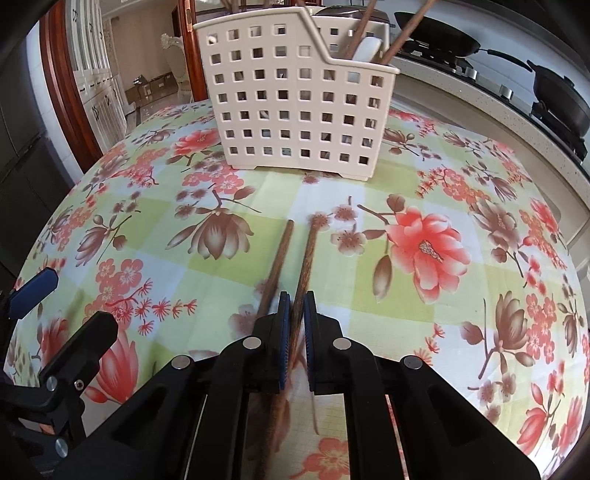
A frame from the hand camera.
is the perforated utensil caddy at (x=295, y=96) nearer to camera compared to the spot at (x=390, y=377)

Nope

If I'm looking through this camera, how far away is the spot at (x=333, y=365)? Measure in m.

0.073 meters, roughly.

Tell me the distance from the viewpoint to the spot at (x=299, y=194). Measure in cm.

Roughly 19.1 centimeters.

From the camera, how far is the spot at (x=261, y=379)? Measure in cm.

I'd estimate 6.6 centimeters.

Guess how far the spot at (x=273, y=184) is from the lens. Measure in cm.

I'd estimate 20.1 centimeters.

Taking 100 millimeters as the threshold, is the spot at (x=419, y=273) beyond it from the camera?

Yep

